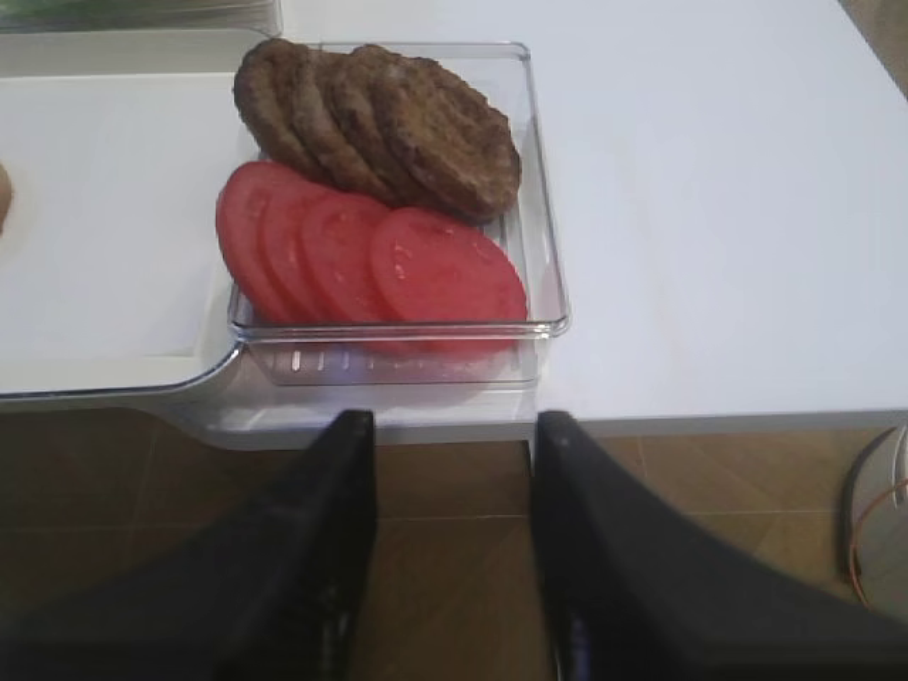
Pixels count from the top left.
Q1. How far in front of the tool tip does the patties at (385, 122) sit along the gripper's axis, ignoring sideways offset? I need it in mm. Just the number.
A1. 219

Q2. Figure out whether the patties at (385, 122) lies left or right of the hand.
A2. left

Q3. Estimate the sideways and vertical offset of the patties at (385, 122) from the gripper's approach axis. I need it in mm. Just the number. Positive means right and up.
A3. (-31, 35)

